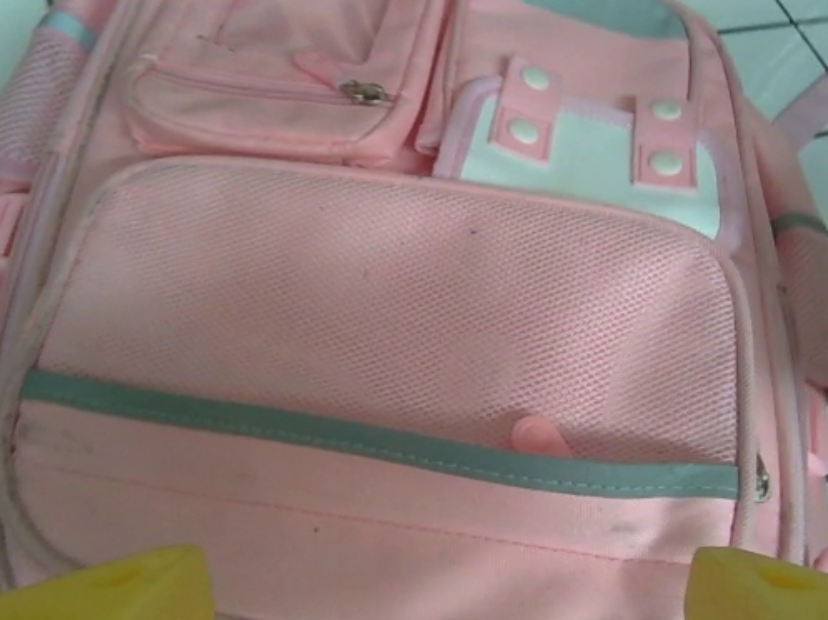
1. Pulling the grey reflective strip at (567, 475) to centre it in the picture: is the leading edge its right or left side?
Left.
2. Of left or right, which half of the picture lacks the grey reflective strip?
Left.
